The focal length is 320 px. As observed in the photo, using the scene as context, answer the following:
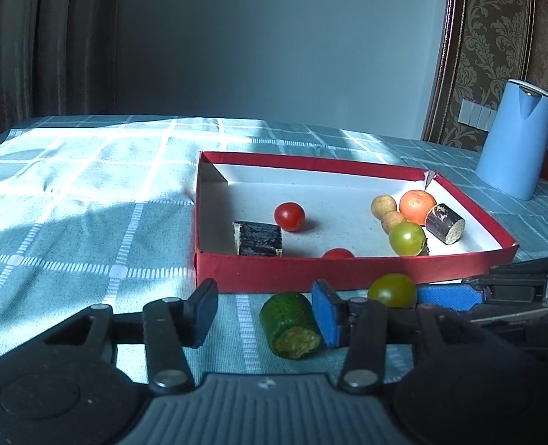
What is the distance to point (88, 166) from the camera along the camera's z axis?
13.57 inches

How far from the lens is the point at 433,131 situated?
1025mm

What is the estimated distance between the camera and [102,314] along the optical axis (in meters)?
0.086

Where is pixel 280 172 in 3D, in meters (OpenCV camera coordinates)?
(0.007, -0.058, 0.373)

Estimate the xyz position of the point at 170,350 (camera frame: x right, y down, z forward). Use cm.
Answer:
(-2.5, 3.2, 7.2)

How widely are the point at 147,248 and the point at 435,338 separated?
0.720 ft

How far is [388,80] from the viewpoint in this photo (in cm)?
105.4

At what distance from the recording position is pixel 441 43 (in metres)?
0.887

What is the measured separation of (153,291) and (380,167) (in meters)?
0.318

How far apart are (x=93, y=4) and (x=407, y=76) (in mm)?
1175

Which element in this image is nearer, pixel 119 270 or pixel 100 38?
pixel 119 270

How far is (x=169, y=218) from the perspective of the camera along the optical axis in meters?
0.282

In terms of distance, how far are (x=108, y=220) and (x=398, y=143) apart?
62.8cm

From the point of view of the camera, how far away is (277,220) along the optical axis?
283mm

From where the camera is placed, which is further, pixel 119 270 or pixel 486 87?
pixel 486 87

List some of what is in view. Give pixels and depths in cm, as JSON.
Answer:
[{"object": "blue kettle", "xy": [515, 140], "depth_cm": 49.5}]

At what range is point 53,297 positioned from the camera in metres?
0.174
